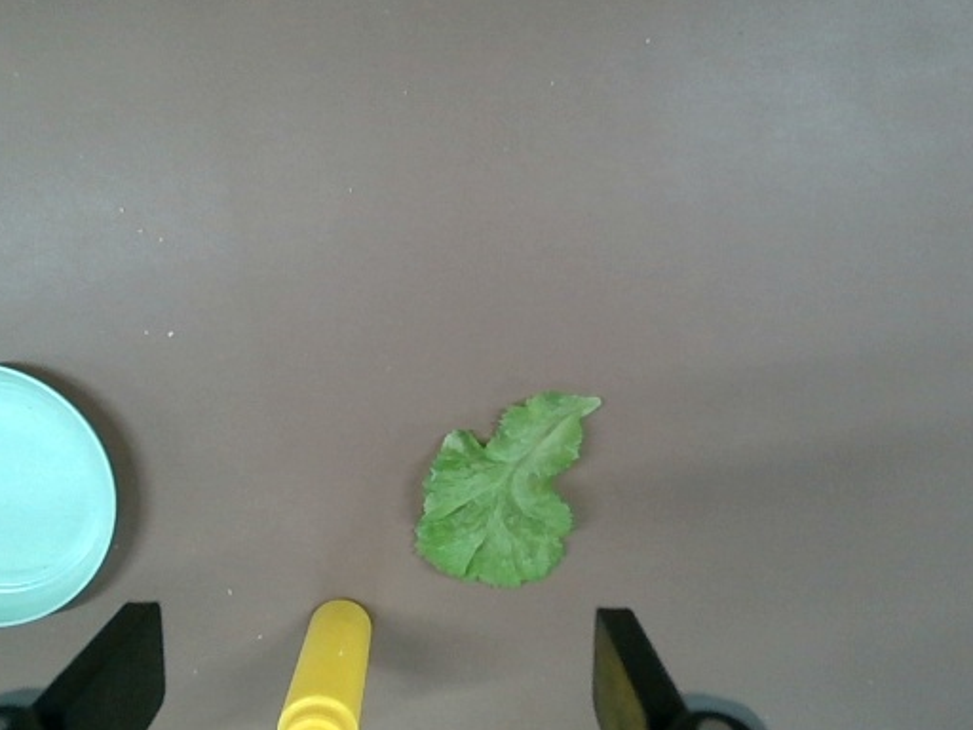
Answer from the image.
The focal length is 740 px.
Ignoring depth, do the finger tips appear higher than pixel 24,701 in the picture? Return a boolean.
True.
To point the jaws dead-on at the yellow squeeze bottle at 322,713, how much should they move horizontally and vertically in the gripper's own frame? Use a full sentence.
To point right at the yellow squeeze bottle at 322,713, I need to shift 5 centimeters left and 18 centimeters down.
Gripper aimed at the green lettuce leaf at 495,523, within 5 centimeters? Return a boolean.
False
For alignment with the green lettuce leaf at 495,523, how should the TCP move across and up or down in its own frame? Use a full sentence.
The sideways and vertical offset from the gripper's axis to the green lettuce leaf at 495,523 is 6 centimeters right and 11 centimeters down.
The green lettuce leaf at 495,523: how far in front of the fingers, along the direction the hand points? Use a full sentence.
The green lettuce leaf at 495,523 lies ahead of the gripper tips, along the gripper axis, by 37 centimeters.
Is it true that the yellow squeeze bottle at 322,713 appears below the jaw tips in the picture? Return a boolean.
True.
